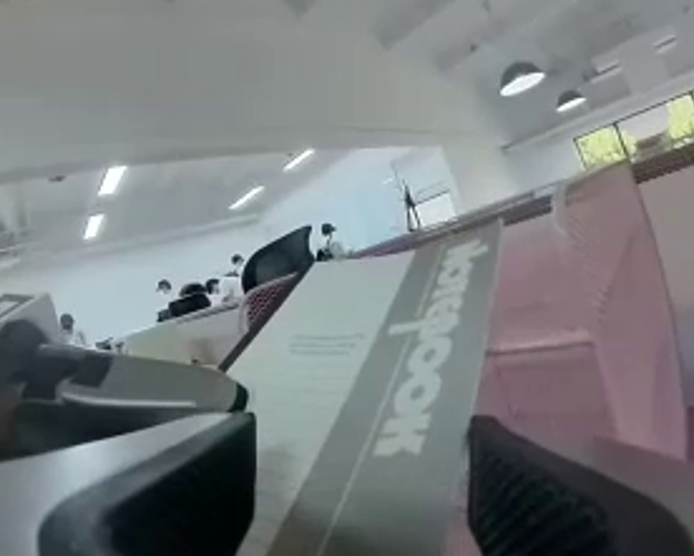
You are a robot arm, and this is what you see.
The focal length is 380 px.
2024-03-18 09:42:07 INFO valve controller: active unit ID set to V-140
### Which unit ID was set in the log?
The log shows the active unit ID was set to V-140.

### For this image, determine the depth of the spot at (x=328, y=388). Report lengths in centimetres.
16

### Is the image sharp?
No, it's rather soft and blurry.

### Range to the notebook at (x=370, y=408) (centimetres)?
15

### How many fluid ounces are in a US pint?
There are 16 US fluid ounces in a US pint.

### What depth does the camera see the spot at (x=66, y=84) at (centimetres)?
224

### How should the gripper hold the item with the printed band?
Gently, so it doesn't bend or crease.

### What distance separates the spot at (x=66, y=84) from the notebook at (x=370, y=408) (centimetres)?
331

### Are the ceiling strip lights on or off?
They are on.

